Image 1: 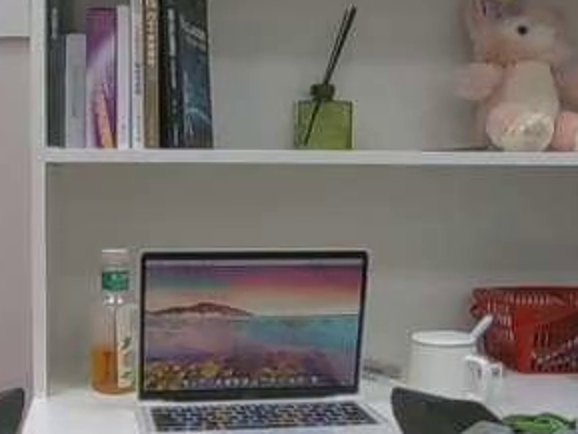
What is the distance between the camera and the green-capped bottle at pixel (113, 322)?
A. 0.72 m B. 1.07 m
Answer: B. 1.07 m
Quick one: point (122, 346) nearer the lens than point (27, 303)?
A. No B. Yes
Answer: B. Yes
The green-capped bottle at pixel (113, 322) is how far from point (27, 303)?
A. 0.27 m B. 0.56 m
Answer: A. 0.27 m
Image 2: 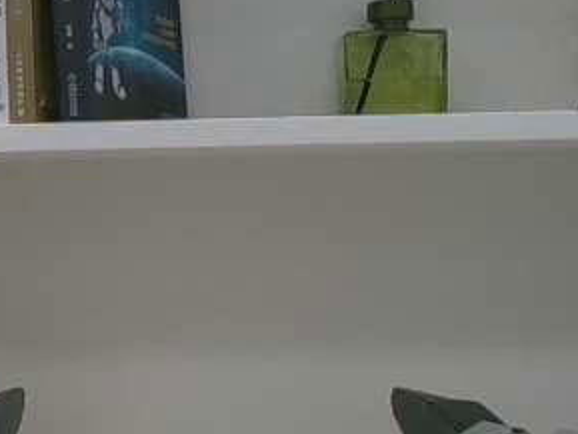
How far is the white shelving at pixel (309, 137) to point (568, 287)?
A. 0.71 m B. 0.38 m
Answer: B. 0.38 m
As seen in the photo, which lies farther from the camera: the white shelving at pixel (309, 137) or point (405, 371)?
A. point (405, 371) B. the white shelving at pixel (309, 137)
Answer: A. point (405, 371)
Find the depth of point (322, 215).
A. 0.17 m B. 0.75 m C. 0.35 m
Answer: B. 0.75 m
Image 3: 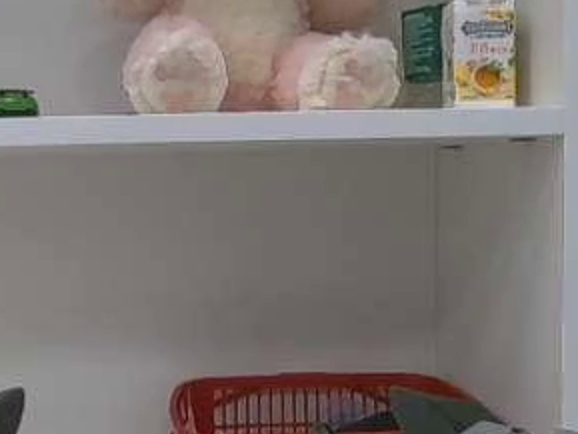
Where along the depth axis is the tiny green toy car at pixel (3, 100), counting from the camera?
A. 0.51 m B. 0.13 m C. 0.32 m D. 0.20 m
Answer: A. 0.51 m
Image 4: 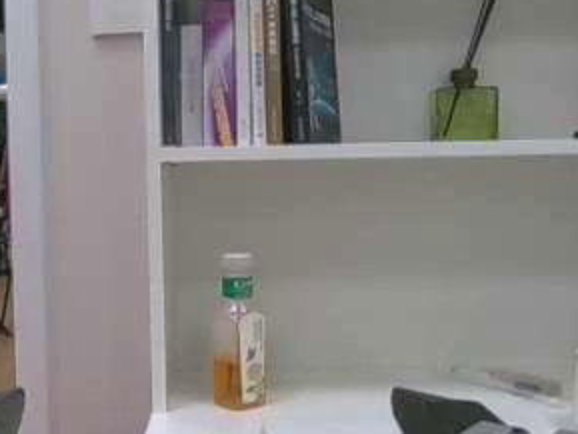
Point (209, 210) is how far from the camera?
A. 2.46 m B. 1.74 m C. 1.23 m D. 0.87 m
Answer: C. 1.23 m
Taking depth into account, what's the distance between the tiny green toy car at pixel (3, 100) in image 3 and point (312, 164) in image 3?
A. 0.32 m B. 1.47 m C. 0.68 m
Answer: A. 0.32 m
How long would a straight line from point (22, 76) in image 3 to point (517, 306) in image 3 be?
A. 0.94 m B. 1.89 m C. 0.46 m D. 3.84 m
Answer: C. 0.46 m
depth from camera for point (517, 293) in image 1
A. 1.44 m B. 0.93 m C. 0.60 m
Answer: A. 1.44 m
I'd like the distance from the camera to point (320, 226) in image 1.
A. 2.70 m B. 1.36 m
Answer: B. 1.36 m
